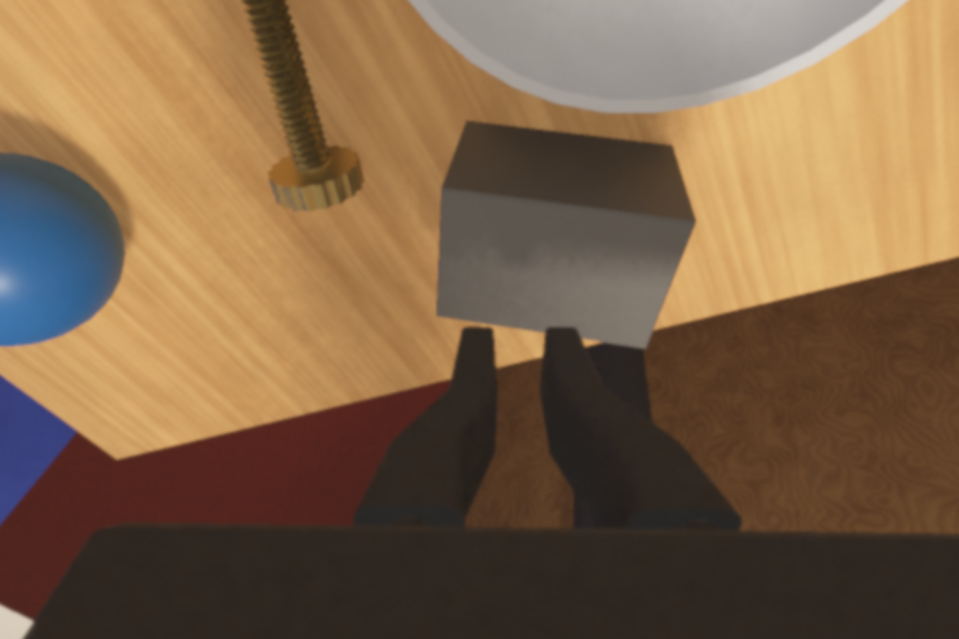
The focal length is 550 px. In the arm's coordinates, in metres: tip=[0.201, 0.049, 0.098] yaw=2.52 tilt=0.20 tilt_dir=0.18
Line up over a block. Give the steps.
Block: pixel (561, 232)
Where the gripper would land: (529, 251)
Offset right in the picture ≈ 0.008 m
Offset up in the picture ≈ 0.007 m
Picture right, in the arm's axes = (cos(yaw), sin(yaw)) = (cos(2.52), sin(2.52)) = (-0.813, 0.582)
Picture up, in the arm's axes = (-sin(yaw), cos(yaw)) = (-0.582, -0.813)
Move = offset right × picture right + offset up × picture up = 0.008 × (-0.813, 0.582) + 0.007 × (-0.582, -0.813) = (-0.011, -0.001) m
Goal = tip + move = (0.201, 0.049) + (-0.011, -0.001) = (0.190, 0.048) m
Length of the move = √((-0.011)² + (-0.001)²) = 0.011 m
Lined up before moving (within 0.02 m)? 0.011 < 0.02, so yes
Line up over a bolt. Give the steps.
Bolt: pixel (285, 69)
Where the gripper would land: (529, 251)
Offset right in the picture ≈ -0.071 m
Offset up in the picture ≈ 0.035 m
Picture right, in the arm's axes = (cos(yaw), sin(yaw)) = (cos(2.52), sin(2.52)) = (-0.813, 0.582)
Picture up, in the arm's axes = (-sin(yaw), cos(yaw)) = (-0.582, -0.813)
Move = offset right × picture right + offset up × picture up = -0.071 × (-0.813, 0.582) + 0.035 × (-0.582, -0.813) = (0.037, -0.070) m
Goal = tip + move = (0.201, 0.049) + (0.037, -0.070) = (0.238, -0.021) m
Length of the move = √(0.037² + (-0.070)²) = 0.079 m
Lined up before moving (within 0.02 m)? 0.079 ≥ 0.02, so no
